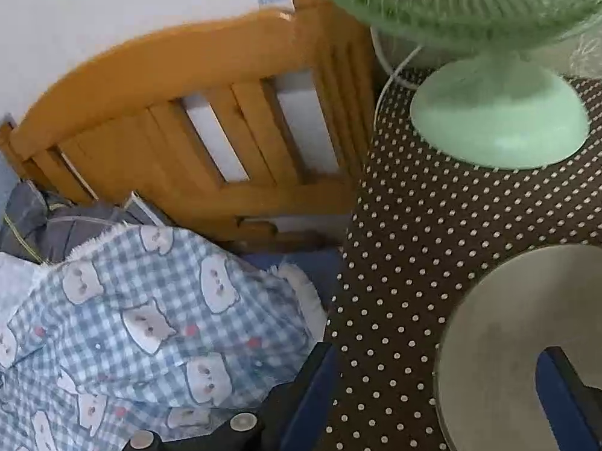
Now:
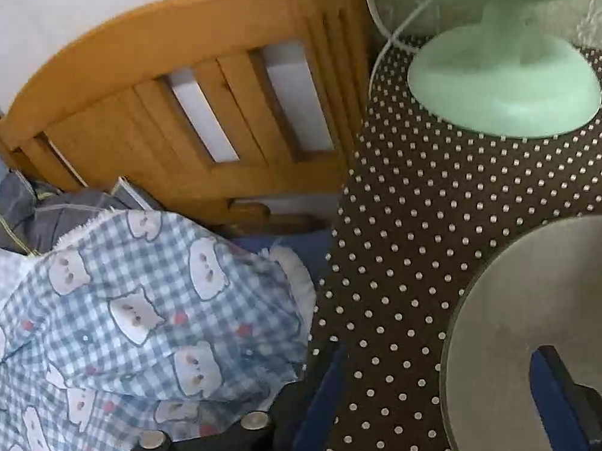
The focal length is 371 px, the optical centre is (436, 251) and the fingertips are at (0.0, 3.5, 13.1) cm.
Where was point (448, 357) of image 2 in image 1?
[441, 364]
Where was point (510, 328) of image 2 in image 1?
[501, 339]
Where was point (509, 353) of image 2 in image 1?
[501, 359]
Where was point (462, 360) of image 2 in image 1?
[454, 367]
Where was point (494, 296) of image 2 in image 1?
[480, 313]
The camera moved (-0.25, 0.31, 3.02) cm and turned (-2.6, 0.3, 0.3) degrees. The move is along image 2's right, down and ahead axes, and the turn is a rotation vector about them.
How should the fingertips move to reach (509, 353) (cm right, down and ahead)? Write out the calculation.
Match in image 1: (501, 359)
Lens distortion: small
With the camera's turn undone = (501, 359) rotated by (2.6, -0.3, -0.3) degrees = (499, 341)
Shift in y = 341 - 353 = -12 px
Pixels from centre = 341 - 251 = 90 px
Depth = (focal length * move down - pixels from centre * move ahead) / shift = (371 * 0.31 - 90 * 3.02) / (-12) = (115.01 - 271.8) / (-12) = -156.79 / (-12) = 13.1 cm
Right of the camera ~ 2.7 cm
Down from the camera ~ 3.7 cm
Offset = (right, down, depth) - fingertips = (2.7, 3.7, 13.1) - (0.0, 3.5, 13.1) = (2.7, 0.2, 0.0) cm
Between the fingers? maybe
